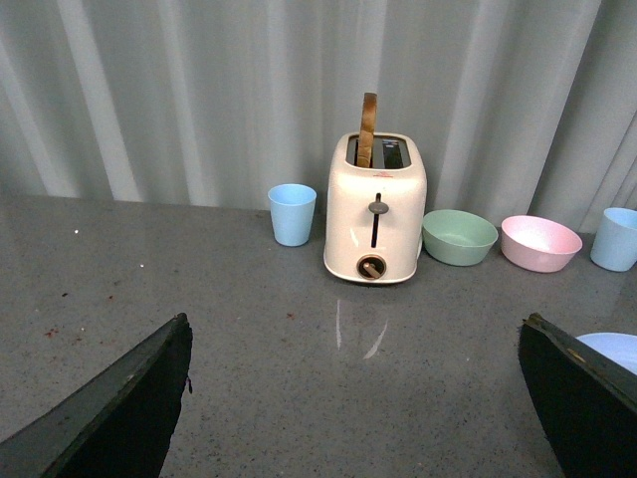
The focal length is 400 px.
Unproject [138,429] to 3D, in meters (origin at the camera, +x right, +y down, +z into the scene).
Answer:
(-0.034, 0.035, 0.075)

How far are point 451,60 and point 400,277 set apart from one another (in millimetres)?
340

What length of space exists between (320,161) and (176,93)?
0.271m

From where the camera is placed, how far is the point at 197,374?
0.432 m

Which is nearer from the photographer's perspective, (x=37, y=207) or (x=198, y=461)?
(x=198, y=461)

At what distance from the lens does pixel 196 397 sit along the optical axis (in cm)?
40.7

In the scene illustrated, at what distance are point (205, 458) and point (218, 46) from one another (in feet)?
1.932

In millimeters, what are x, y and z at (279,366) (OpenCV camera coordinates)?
(-44, 137, 445)

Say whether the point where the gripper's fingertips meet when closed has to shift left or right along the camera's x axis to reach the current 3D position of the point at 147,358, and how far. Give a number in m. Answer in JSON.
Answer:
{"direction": "left", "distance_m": 0.043}

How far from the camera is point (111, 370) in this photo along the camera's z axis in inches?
2.98

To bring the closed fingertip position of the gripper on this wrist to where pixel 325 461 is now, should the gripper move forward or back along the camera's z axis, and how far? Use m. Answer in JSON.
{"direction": "forward", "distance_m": 0.253}

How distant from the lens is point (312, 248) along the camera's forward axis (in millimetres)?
662

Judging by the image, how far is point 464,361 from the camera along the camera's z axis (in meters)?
0.460

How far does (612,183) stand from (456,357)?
0.452 metres

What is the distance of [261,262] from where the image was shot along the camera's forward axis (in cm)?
62.3

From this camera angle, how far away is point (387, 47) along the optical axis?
0.600 metres

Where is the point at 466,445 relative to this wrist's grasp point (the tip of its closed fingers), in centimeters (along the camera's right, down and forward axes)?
(13.0, 16.8, 26.9)

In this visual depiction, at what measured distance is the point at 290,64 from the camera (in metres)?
0.625

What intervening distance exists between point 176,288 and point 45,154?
43.2 cm

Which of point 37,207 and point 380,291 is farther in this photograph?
point 37,207

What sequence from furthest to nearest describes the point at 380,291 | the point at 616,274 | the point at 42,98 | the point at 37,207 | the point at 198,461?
the point at 37,207, the point at 42,98, the point at 616,274, the point at 380,291, the point at 198,461

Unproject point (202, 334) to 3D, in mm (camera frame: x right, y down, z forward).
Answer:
(-142, 109, 486)

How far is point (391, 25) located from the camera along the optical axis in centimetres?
58.3

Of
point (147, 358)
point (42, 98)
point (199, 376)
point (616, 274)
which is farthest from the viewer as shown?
point (42, 98)

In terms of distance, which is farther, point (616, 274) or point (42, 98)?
point (42, 98)

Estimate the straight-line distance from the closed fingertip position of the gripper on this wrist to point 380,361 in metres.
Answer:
0.377

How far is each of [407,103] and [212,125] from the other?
0.342 meters
